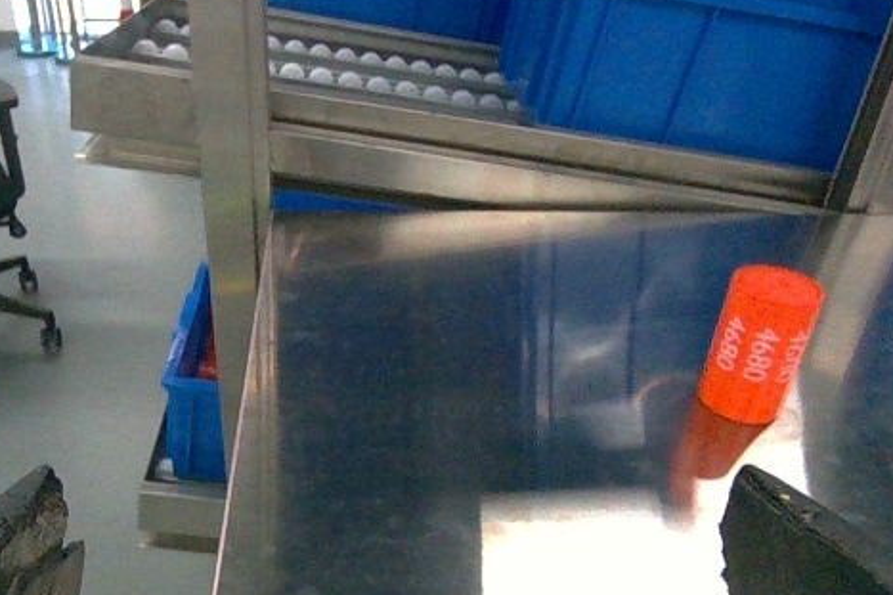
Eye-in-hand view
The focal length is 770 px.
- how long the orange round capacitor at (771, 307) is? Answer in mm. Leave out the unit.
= 93
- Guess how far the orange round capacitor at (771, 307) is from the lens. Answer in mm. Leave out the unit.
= 422
